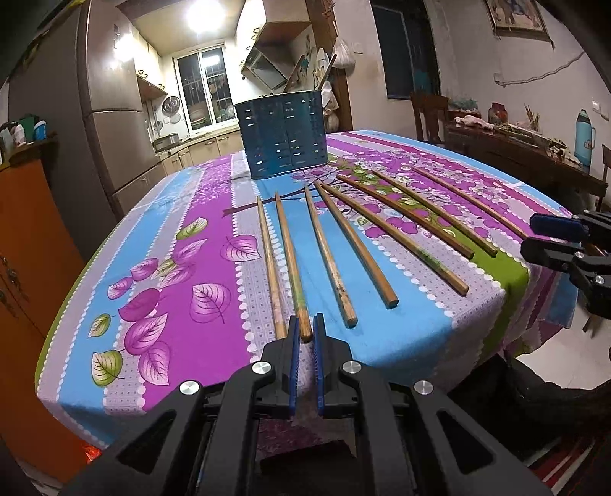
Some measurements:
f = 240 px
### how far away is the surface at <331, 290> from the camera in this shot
15.5 cm.

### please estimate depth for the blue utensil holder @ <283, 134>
35.1 cm.

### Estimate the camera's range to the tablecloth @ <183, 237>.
25.7 cm.

